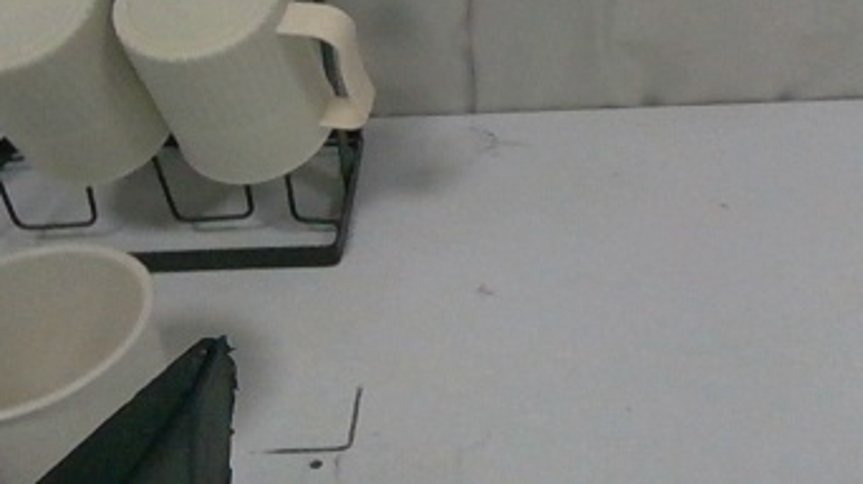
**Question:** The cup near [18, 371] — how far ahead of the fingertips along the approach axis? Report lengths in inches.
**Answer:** 8.9 inches.

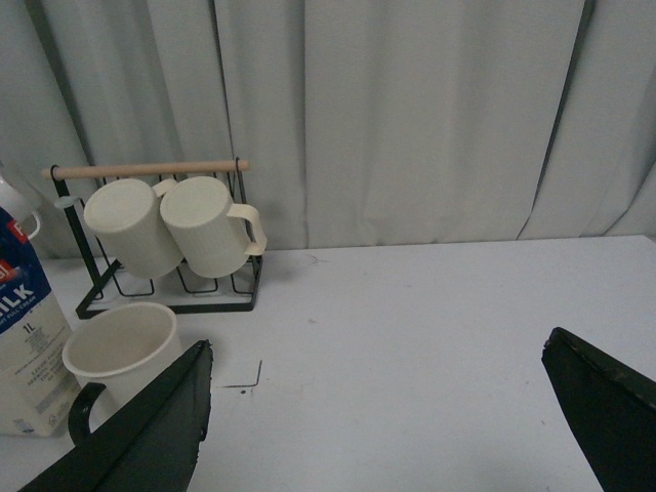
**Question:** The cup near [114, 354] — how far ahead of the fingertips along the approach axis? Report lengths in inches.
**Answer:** 8.6 inches.

